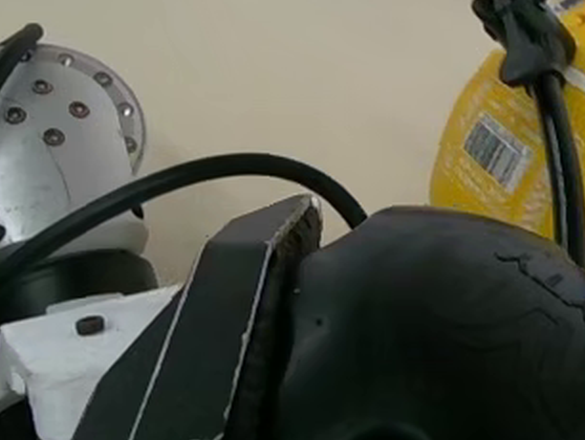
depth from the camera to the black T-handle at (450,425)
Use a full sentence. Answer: The estimated depth of the black T-handle at (450,425) from the camera is 64 mm.
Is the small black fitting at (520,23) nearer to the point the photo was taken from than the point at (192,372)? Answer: No.
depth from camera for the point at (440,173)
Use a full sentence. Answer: The distance between the lens and the point at (440,173) is 267 mm.
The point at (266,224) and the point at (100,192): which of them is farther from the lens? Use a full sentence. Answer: From the camera's viewpoint, the farther of the point at (266,224) and the point at (100,192) is the point at (100,192).
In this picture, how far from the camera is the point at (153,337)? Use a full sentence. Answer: The point at (153,337) lies at roughly 70 mm from the camera.
